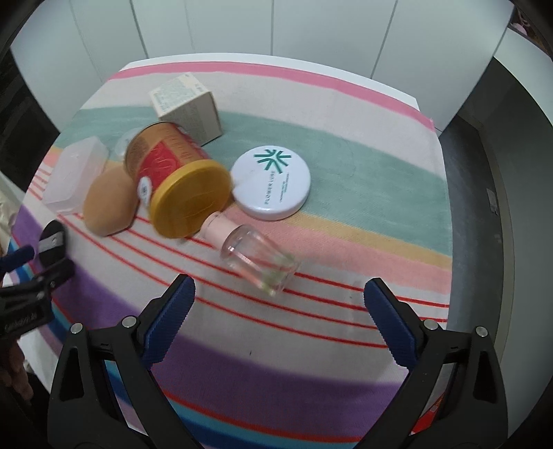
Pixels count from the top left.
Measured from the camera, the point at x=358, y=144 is 7 in away.
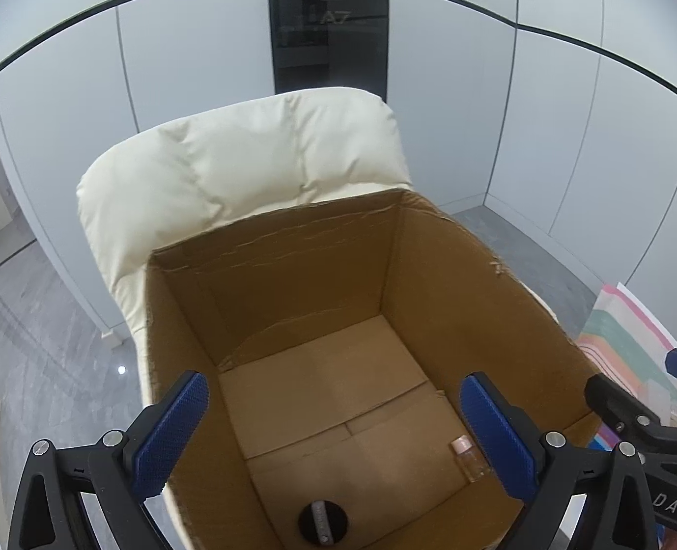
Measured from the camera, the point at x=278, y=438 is 12 in away.
